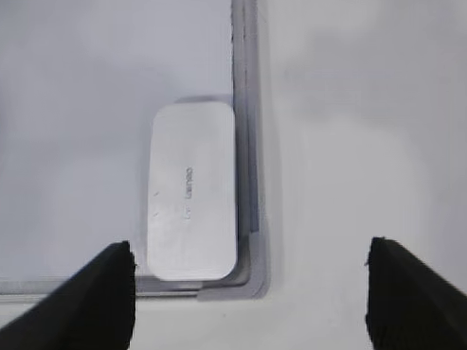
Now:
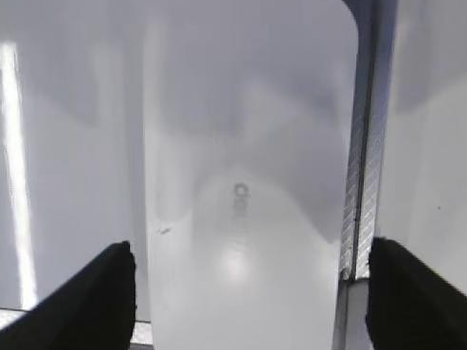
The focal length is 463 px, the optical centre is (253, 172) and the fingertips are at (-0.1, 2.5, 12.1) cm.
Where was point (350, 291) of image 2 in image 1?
[250, 235]
